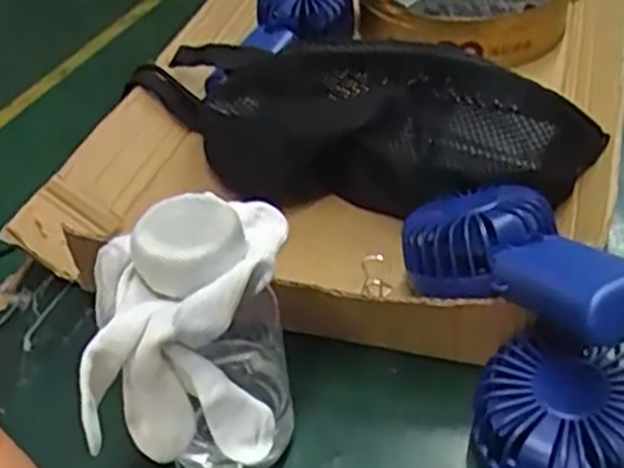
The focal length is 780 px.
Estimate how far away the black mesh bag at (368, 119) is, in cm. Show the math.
Edge pixels: (187, 128), (602, 131)
True size ≈ 28.7 cm
Size in pixels = √((602 - 187)² + (131 - 128)²) = 415 px
Depth = focal length × true size / size in pixels = 780 × 28.7 / 415 = 53.9 cm
